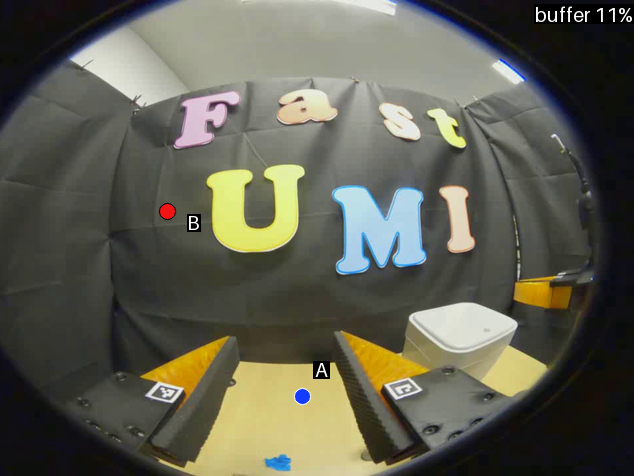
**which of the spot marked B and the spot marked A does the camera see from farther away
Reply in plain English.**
Looks like the spot marked B.

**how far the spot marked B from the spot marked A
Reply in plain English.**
I get 86.5cm.

